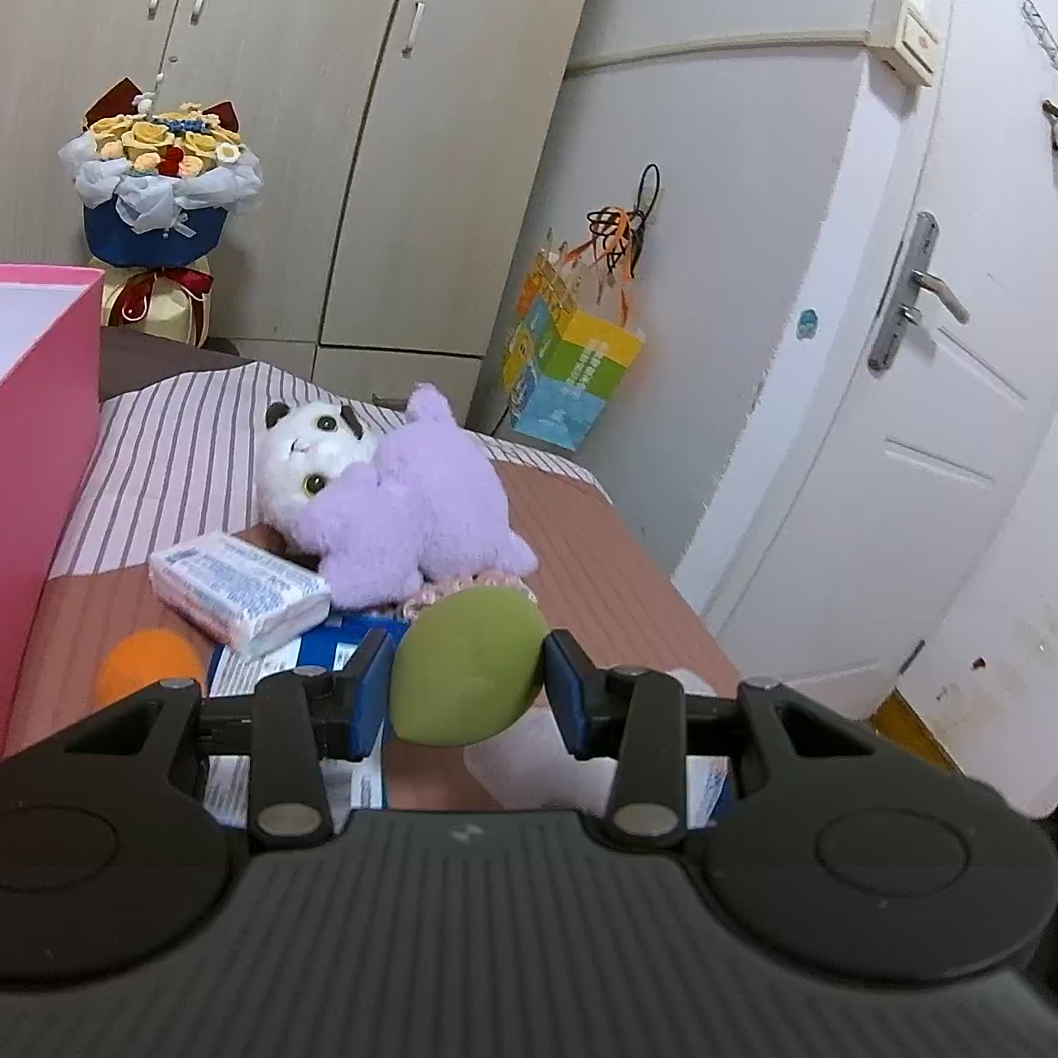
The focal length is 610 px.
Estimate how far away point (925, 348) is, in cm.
63.1
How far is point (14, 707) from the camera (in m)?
0.170
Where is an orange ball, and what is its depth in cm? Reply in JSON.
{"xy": [151, 655], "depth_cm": 17.7}
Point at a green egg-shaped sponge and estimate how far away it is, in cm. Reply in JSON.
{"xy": [467, 666], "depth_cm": 13.6}
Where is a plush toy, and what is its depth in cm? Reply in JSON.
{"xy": [417, 512], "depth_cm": 25.2}
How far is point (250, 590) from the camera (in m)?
0.216
